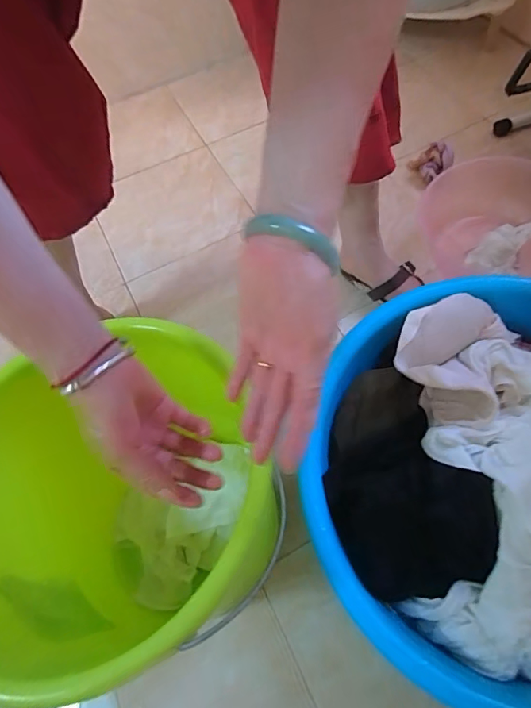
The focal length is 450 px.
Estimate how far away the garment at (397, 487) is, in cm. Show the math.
Endpoints: (392, 367), (392, 603)
Actual span ≈ 27.2 cm
Apparent span = 603 − 367 = 236 px
Depth = focal length × actual span ÷ apparent span = 450 × 27.2 ÷ 236 = 51.9 cm
